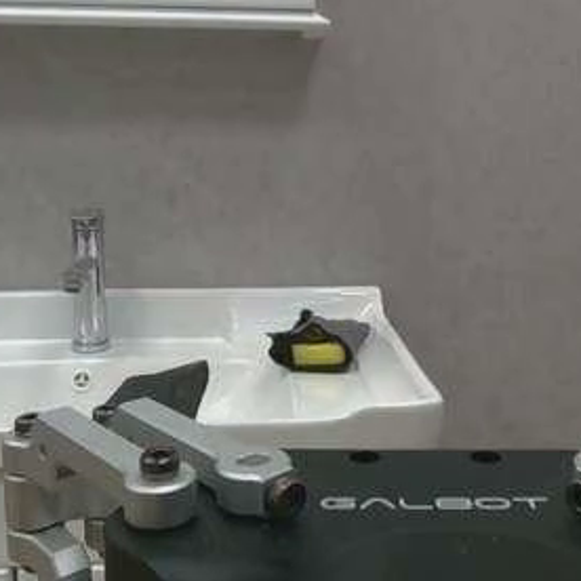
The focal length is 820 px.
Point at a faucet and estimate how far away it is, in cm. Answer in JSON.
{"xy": [83, 278], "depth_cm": 99.3}
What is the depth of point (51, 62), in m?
1.132
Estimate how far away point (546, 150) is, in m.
1.227
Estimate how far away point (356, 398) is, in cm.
90.2
